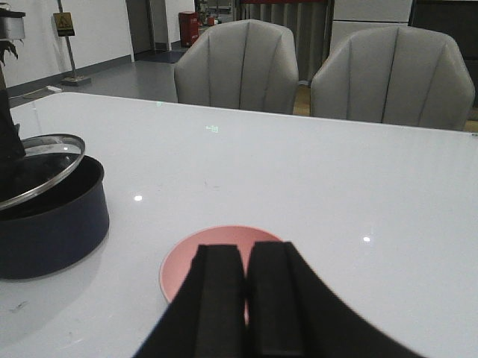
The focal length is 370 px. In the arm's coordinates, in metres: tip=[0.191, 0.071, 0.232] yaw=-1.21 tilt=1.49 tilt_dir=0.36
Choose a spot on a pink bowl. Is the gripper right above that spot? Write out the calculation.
Pink bowl: pixel (176, 264)
Where the gripper would land: (246, 271)
Error right in the picture ≈ -0.075 m
Error up in the picture ≈ 0.210 m
Picture right, in the arm's axes = (cos(yaw), sin(yaw)) = (cos(-1.21), sin(-1.21)) = (0.353, -0.936)
Picture up, in the arm's axes = (-sin(yaw), cos(yaw)) = (0.936, 0.353)
Move = error right * picture right + error up * picture up = -0.075 * (0.353, -0.936) + 0.210 * (0.936, 0.353) = (0.170, 0.144) m
Goal = tip + move = (0.191, 0.071) + (0.170, 0.144) = (0.361, 0.215) m
Length of the move = sqrt(0.170^2 + 0.144^2) = 0.223 m
Lined up (within 0.02 m)? 0.223 >= 0.02, so no
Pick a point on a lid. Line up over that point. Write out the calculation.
Lid: pixel (54, 156)
Where the gripper would land: (246, 271)
Error right in the picture ≈ -0.237 m
Error up in the picture ≈ 0.333 m
Picture right, in the arm's axes = (cos(yaw), sin(yaw)) = (cos(-1.21), sin(-1.21)) = (0.353, -0.936)
Picture up, in the arm's axes = (-sin(yaw), cos(yaw)) = (0.936, 0.353)
Move = error right * picture right + error up * picture up = -0.237 * (0.353, -0.936) + 0.333 * (0.936, 0.353) = (0.228, 0.339) m
Goal = tip + move = (0.191, 0.071) + (0.228, 0.339) = (0.419, 0.410) m
Length of the move = sqrt(0.228^2 + 0.339^2) = 0.409 m
Already lined up (within 0.02 m)? 0.409 >= 0.02, so no
